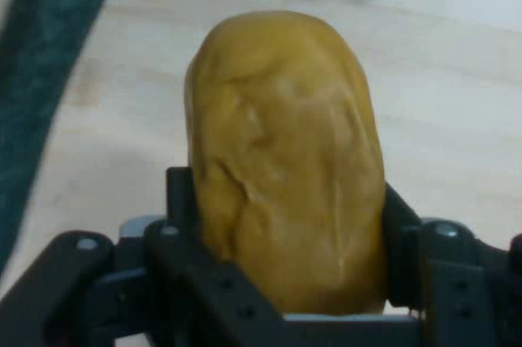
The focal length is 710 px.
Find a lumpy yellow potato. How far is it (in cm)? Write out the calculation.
Location: (288, 161)
Edges: (193, 172), (381, 157)
Span in pixels = √((381 − 193)² + (172 − 157)²) = 189 px
True span ≈ 4.1 cm
Depth = focal length × true span ÷ span in pixels = 710 × 4.1 ÷ 189 = 15.4 cm
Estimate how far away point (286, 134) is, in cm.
15.1
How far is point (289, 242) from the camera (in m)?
0.15
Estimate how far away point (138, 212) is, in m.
0.30
